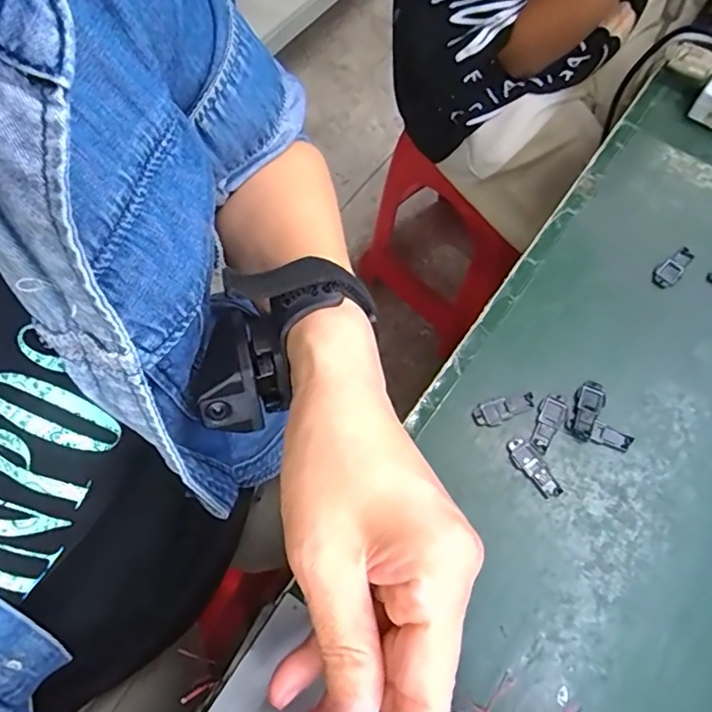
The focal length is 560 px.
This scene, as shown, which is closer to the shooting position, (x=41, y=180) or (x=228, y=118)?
(x=41, y=180)

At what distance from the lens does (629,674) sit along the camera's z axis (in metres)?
0.29

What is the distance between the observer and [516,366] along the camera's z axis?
36.9cm

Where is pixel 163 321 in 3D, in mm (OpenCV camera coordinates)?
(-75, -14, 219)

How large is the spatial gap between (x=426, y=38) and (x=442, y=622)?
65.3cm

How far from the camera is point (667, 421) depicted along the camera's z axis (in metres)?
0.35

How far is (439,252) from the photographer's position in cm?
128.3

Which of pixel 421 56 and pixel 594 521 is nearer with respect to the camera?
pixel 594 521

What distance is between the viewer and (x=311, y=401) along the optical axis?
0.21 metres

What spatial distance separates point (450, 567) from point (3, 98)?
17.5 cm

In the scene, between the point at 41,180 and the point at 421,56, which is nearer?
the point at 41,180

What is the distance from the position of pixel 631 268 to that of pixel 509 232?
36.1 cm

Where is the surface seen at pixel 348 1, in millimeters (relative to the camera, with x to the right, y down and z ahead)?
(-22, -984, 1546)

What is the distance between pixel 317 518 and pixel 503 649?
7.00 inches

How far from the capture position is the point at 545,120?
2.214ft

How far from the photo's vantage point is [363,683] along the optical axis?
0.599ft

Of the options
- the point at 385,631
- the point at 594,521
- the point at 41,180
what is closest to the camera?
the point at 41,180

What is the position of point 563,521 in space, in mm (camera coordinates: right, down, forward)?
(122, 97, 328)

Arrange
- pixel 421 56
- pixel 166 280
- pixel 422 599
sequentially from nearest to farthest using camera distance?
pixel 422 599 < pixel 166 280 < pixel 421 56

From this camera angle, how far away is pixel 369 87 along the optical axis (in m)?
1.46

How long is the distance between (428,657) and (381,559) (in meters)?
0.03

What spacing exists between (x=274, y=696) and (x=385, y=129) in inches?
55.62

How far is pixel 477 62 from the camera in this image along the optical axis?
647 millimetres
